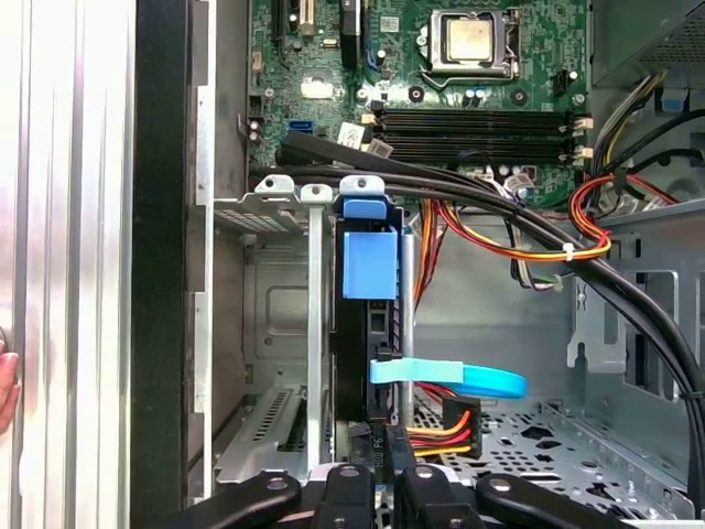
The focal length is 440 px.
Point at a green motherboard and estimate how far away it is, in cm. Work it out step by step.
Location: (300, 79)
Opposite edges: (249, 82), (586, 82)
Apparent span = 586 - 249 = 337 px
Actual span ≈ 24.7 cm
Depth = focal length · actual span / apparent span = 440 · 24.7 / 337 = 32.2 cm
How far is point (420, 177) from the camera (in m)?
0.24
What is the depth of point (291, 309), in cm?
32.4
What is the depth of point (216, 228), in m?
0.25
